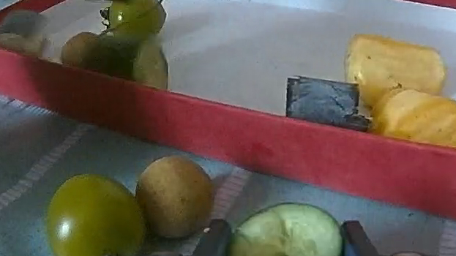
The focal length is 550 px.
**If the brown fruit at [176, 195] is towed to the left on screen, is it being pulled toward the dark block at [323, 97]?**
no

**For a vector drawn from the brown fruit at [176, 195] to the green tomato at [93, 221] in image coordinates, does its horizontal component point left or right?**
left

**Sorting the green tomato at [93, 221] and the dark block at [323, 97] by pixel x in descending order, which comes first, the green tomato at [93, 221] or the dark block at [323, 97]?**
the dark block

